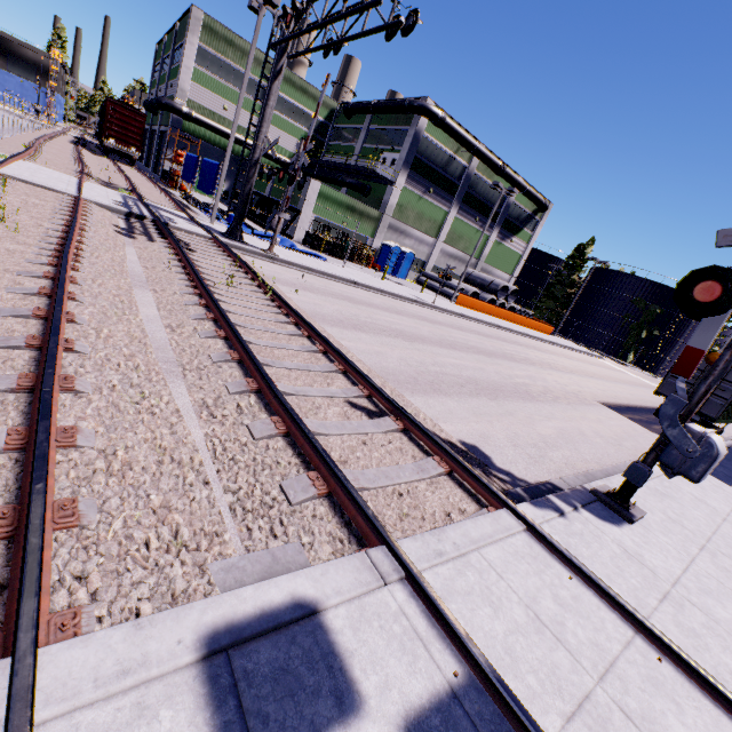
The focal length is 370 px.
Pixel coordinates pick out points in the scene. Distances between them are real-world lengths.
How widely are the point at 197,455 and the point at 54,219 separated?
379 inches

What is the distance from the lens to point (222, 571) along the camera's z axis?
272cm

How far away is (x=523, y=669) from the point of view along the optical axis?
106 inches

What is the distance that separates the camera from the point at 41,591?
206 cm

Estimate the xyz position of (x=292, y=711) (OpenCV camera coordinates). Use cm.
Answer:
(-39, 185, 196)

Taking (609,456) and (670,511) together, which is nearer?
(670,511)

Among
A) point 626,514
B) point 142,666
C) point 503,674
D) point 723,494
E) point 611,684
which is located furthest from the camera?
point 723,494

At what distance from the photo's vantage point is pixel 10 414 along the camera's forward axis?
10.6 feet

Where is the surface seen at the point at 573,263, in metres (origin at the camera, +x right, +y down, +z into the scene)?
(35.68, -17.59, 62.91)

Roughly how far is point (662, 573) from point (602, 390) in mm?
17704

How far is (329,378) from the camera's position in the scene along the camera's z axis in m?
6.79

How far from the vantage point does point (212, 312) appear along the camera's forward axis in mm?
7543

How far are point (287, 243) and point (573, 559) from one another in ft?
75.1

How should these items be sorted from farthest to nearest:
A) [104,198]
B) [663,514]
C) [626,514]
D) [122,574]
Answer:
1. [104,198]
2. [663,514]
3. [626,514]
4. [122,574]

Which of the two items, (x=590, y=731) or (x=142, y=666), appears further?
(x=590, y=731)

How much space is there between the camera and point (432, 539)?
11.7 feet

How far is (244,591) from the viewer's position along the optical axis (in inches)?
95.0

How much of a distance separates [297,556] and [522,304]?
76.2 meters

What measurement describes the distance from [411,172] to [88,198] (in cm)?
2853

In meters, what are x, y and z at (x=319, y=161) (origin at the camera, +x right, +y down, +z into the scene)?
(-4.90, -21.58, 38.69)

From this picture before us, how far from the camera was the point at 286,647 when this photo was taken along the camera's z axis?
223cm

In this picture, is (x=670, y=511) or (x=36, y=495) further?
(x=670, y=511)

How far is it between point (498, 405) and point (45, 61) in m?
103
